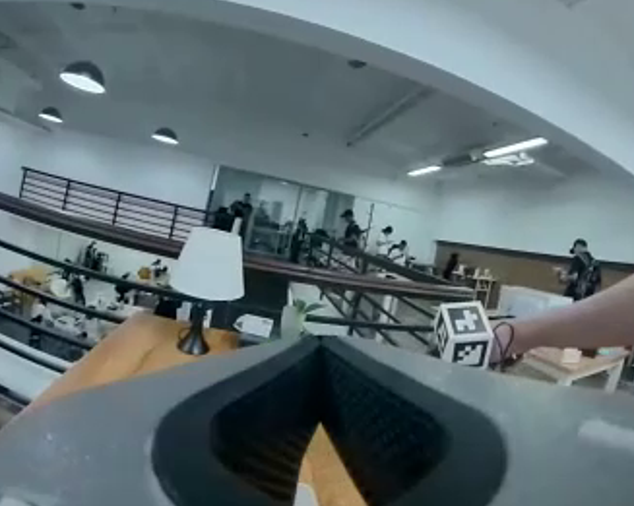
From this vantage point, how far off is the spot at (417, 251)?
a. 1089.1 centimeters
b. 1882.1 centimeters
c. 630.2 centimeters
c. 630.2 centimeters
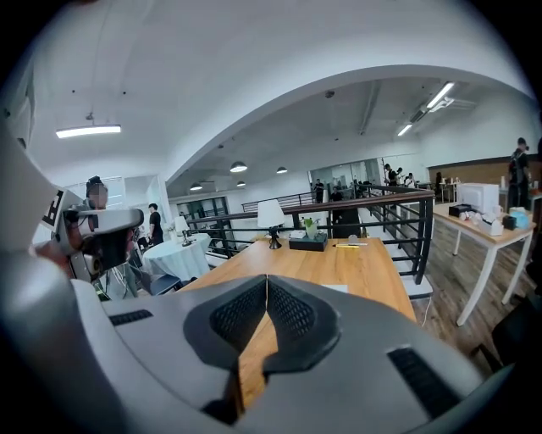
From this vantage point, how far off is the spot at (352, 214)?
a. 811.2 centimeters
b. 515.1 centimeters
b. 515.1 centimeters
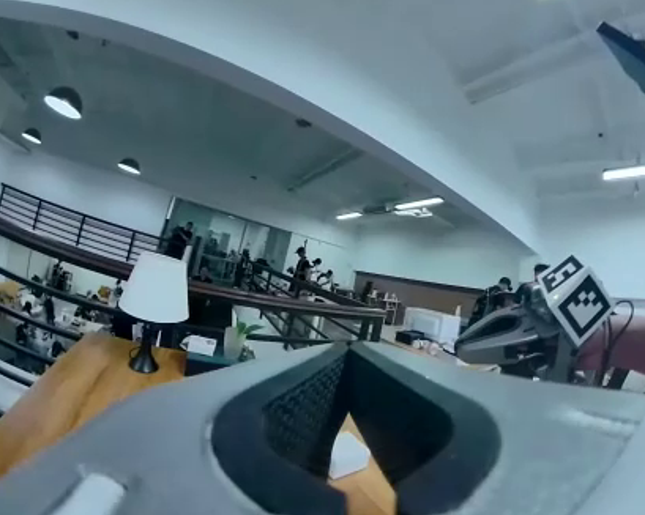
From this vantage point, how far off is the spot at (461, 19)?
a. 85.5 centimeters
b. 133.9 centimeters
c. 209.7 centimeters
b. 133.9 centimeters
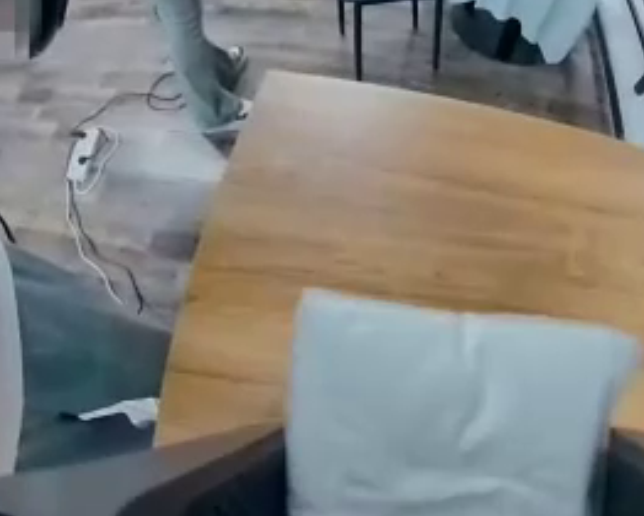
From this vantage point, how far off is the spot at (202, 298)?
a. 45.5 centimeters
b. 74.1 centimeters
a. 45.5 centimeters
